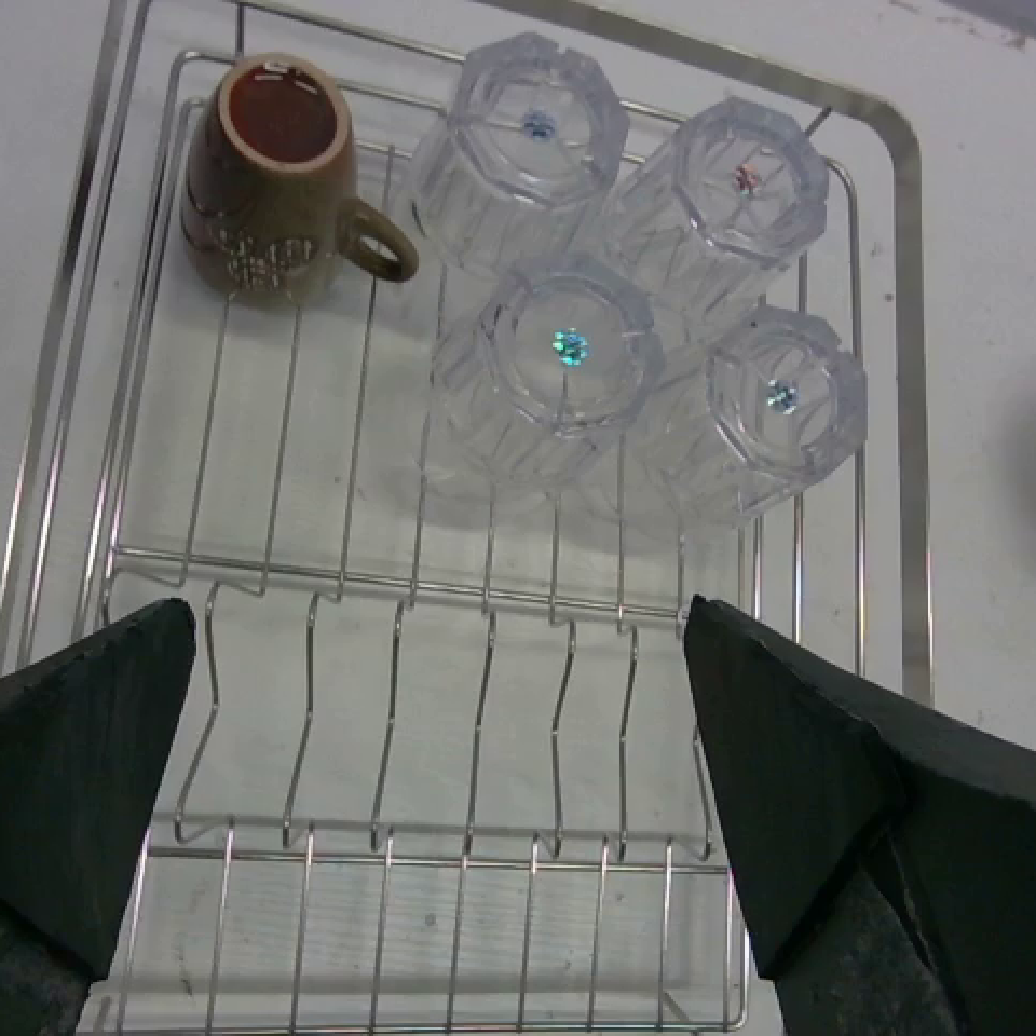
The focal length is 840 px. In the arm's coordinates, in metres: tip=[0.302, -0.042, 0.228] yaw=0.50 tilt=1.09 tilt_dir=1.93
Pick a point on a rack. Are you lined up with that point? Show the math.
Rack: pixel (437, 821)
Where the gripper would land, going straight down: (315, 694)
Error right in the picture ≈ 0.054 m
Error up in the picture ≈ -0.052 m
Picture right, in the arm's axes = (cos(yaw), sin(yaw)) = (cos(0.50), sin(0.50)) = (0.878, 0.479)
Picture up, in the arm's axes = (-sin(yaw), cos(yaw)) = (-0.479, 0.878)
Move = error right · picture right + error up · picture up = 0.054 · (0.878, 0.479) + (-0.052) · (-0.479, 0.878) = (0.072, -0.020) m
New position = tip + move = (0.302, -0.042) + (0.072, -0.020) = (0.374, -0.062) m
Distance to move = √(0.072² + (-0.020)²) = 0.075 m
Lined up (within 0.02 m)? 0.075 ≥ 0.02, so no
